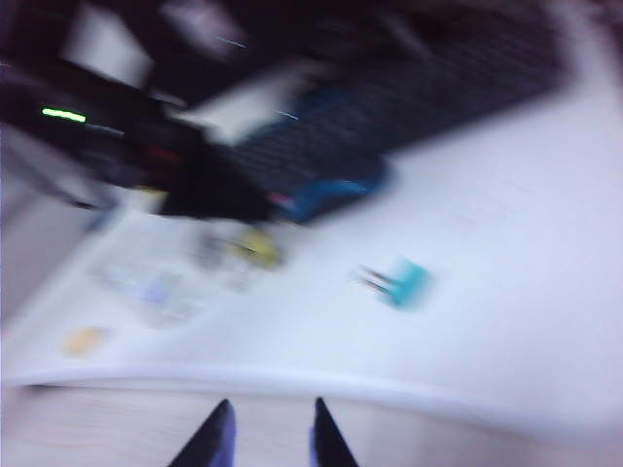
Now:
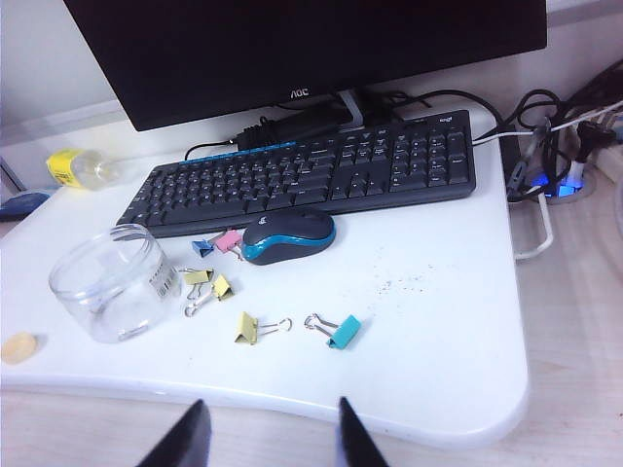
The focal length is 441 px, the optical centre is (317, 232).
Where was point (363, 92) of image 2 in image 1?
[428, 21]
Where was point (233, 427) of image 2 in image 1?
[289, 416]
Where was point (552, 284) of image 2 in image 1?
out of view
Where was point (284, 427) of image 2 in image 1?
[348, 414]
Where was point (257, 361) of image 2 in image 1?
[304, 332]
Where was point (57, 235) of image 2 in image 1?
[135, 234]
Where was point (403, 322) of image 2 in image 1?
[488, 265]
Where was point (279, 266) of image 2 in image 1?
[334, 224]
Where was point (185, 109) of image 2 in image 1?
[234, 83]
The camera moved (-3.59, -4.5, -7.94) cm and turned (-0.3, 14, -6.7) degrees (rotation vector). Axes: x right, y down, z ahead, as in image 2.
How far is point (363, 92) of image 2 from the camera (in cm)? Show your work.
Same point in image 1: (428, 21)
Lens distortion: small
Without the rotation = (428, 21) rotated by (0.3, -14, 6.7) degrees = (341, 34)
Disparity in y = 34 - 92 = -58 px
Pixels from centre = 34 - 232 = -198 px
Depth = (focal length * move down - pixels from centre * move ahead) / disparity = (441 * (-4.5) - (-198) * (-7.94)) / (-58) = (-1984.5 - 1572.12) / (-58) = -3556.62 / (-58) = 61.3 cm
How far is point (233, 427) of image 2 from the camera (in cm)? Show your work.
Same point in image 1: (289, 416)
Lens distortion: small
Without the rotation = (289, 416) rotated by (0.3, -14, 6.7) degrees = (154, 412)
Disparity in x = 154 - 233 = -79 px
Pixels from centre = 154 - 317 = -163 px
Depth = (focal length * move right - pixels from centre * move ahead) / disparity = (441 * (-3.59) - (-163) * (-7.94)) / (-79) = (-1583.19 - 1294.22) / (-79) = -2877.41 / (-79) = 36.4 cm
